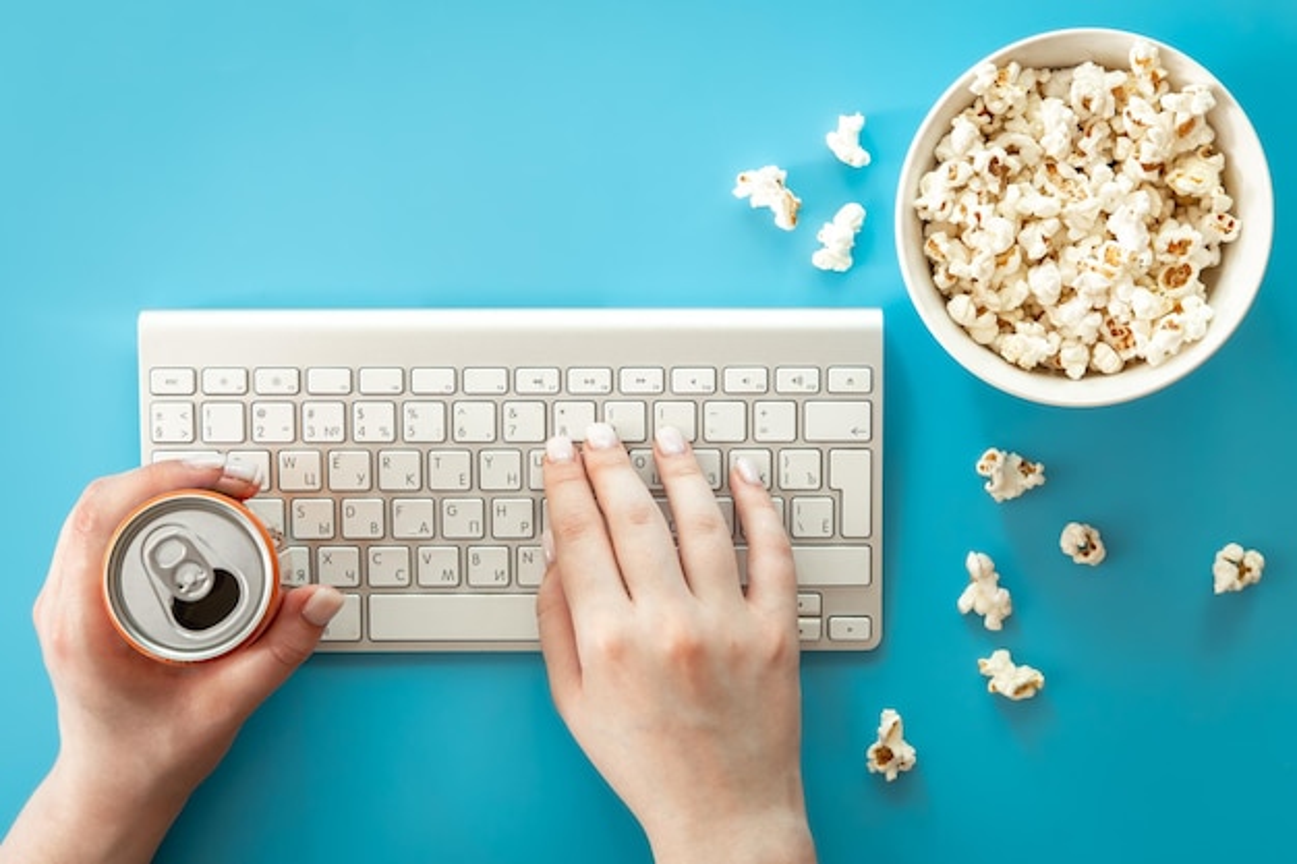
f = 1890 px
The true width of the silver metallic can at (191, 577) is 63 millimeters.
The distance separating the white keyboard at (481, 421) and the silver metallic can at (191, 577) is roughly 128 millimeters.
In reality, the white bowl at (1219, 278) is 139 millimeters wide.
